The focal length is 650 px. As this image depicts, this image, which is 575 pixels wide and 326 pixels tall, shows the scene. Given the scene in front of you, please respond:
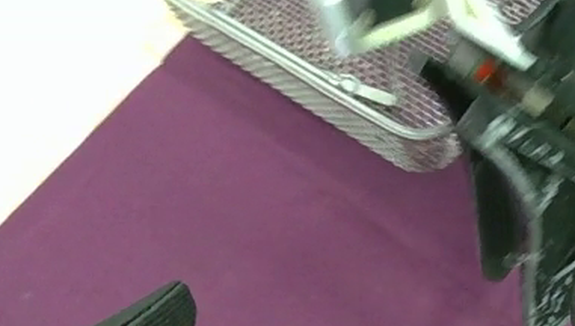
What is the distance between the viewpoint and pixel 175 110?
19.66 inches

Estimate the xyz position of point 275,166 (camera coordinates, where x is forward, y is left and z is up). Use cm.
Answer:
(45.7, 0.7, -0.3)

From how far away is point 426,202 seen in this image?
41.7 cm

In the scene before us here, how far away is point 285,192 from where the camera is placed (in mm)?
446

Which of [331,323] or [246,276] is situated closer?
[331,323]

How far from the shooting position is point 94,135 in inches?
20.01

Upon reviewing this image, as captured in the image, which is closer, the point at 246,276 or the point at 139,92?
the point at 246,276

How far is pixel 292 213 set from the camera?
438mm

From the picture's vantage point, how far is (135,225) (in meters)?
0.464

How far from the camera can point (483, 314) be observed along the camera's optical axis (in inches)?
14.76

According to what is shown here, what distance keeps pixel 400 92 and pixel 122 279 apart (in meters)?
0.226

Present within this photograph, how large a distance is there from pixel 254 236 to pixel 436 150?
13.4 centimetres

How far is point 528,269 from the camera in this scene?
25.1 cm

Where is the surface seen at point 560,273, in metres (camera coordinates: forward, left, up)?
(0.253, -0.112, -0.045)

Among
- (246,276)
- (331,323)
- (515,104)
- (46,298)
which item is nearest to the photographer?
(515,104)

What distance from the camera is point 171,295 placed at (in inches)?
5.38

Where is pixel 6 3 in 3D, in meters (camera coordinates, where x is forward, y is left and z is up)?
(0.591, 0.230, 0.131)

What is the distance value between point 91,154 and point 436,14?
1.127 ft

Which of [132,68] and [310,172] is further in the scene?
[132,68]

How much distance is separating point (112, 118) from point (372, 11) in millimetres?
335

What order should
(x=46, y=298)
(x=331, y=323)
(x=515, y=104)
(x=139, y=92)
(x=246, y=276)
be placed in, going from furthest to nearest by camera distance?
(x=139, y=92), (x=46, y=298), (x=246, y=276), (x=331, y=323), (x=515, y=104)

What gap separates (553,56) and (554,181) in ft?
0.152

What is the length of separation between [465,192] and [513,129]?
0.211 metres
